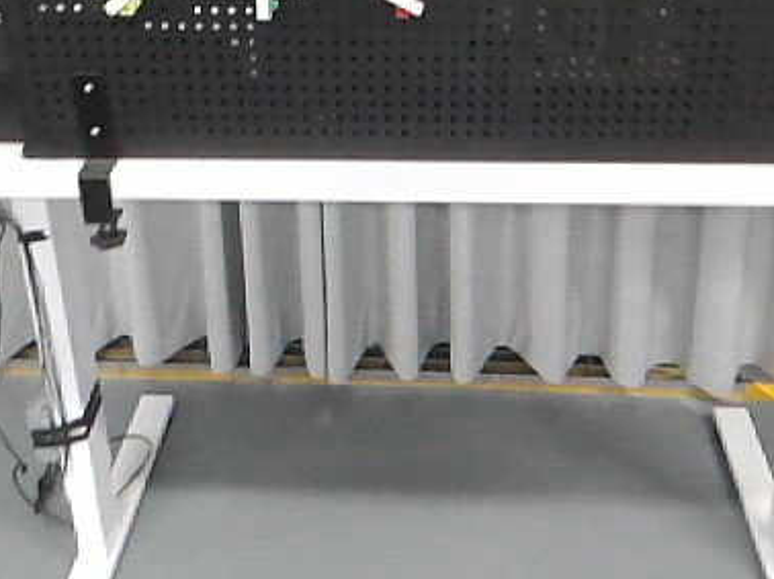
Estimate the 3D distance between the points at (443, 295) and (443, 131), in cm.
99.8
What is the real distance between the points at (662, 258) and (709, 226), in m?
0.128
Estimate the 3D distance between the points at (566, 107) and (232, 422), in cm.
120.0
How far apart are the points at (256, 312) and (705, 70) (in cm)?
119.0
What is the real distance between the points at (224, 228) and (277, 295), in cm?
18.3
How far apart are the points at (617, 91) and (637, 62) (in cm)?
3.4
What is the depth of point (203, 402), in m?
1.944
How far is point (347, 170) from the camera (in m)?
1.008
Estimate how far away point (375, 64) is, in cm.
97.9
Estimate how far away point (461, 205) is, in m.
1.805
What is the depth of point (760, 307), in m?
1.969
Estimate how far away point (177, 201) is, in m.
1.921
